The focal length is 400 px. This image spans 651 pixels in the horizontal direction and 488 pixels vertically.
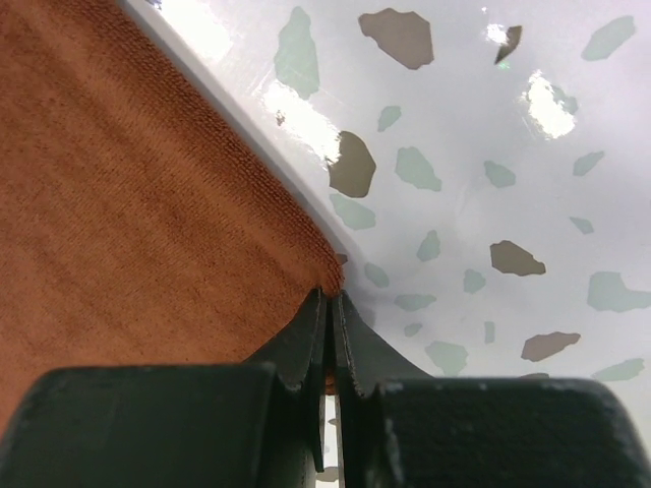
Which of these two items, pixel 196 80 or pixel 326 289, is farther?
pixel 326 289

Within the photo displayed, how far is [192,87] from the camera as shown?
118 millimetres

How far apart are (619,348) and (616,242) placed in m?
0.045

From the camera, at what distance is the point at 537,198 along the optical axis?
118 millimetres

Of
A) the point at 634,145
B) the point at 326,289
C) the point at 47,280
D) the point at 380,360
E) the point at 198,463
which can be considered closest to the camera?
the point at 198,463

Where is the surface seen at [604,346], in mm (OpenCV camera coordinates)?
(96, 34, 140)

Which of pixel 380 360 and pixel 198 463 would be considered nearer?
pixel 198 463

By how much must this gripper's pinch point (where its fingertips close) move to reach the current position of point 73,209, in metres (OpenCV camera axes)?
(-0.097, -0.033, 0.000)

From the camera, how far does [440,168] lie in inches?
4.66

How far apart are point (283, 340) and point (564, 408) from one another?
0.070 metres

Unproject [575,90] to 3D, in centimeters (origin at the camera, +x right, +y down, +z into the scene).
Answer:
(6.2, -4.1, 10.1)

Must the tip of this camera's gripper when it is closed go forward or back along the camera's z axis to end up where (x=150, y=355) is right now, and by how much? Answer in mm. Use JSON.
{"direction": "forward", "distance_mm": 32}

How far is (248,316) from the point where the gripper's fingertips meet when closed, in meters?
0.035

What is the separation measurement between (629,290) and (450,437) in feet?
0.426

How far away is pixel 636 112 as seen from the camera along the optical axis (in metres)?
0.101

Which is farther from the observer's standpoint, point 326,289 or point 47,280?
point 47,280

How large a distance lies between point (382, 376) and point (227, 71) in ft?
0.356

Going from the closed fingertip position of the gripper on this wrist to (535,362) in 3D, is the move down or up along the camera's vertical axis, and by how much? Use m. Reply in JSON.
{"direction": "down", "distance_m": 0.025}

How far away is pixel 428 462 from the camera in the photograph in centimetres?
2.9

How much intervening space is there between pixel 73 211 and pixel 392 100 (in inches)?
4.88

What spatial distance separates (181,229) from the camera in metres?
0.144

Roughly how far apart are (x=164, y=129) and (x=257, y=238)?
4.6cm

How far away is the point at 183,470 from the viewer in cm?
2.9

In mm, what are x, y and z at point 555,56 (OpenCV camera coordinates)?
(55, -48, 98)

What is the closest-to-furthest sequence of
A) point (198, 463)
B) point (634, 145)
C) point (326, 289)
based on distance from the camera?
point (198, 463)
point (634, 145)
point (326, 289)

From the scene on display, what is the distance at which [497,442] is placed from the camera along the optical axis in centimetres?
3.0

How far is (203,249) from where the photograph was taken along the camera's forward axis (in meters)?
0.147
